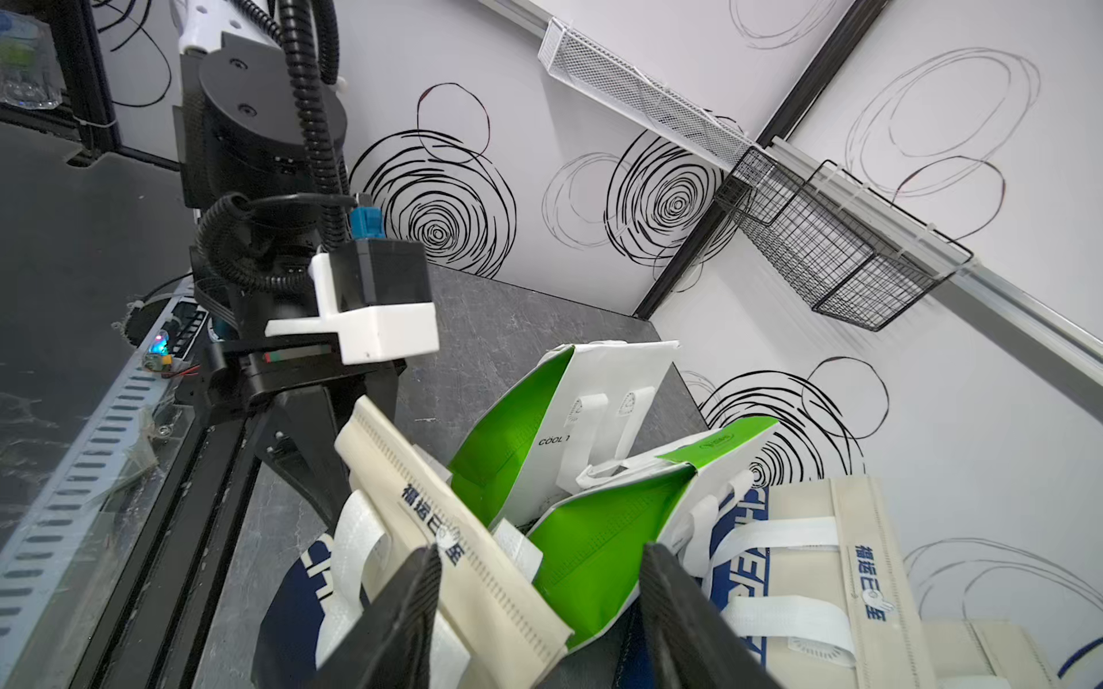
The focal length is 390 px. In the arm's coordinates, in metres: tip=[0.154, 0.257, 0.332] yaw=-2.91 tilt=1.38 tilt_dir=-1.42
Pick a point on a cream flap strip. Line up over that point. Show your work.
Cream flap strip: at (511, 633)
Spot straight below the gripper: (468, 643)
Gap right in the image ≈ 0.010 m
Gap up in the image ≈ 0.001 m
Image right, in the arm's axes = (cos(yaw), sin(yaw)) = (cos(-2.91), sin(-2.91)) = (-0.973, -0.230)
Image up, in the arm's axes = (-sin(yaw), cos(yaw)) = (0.230, -0.973)
Move = gap right · image right + gap up · image up = 0.010 · (-0.973, -0.230) + 0.001 · (0.230, -0.973) = (-0.010, -0.003) m
Goal = tip + move = (0.154, 0.257) + (-0.010, -0.003) = (0.144, 0.254) m
Distance to move = √((-0.010)² + (-0.003)²) = 0.010 m
Already lined up (within 0.02 m)? 0.010 < 0.02, so yes
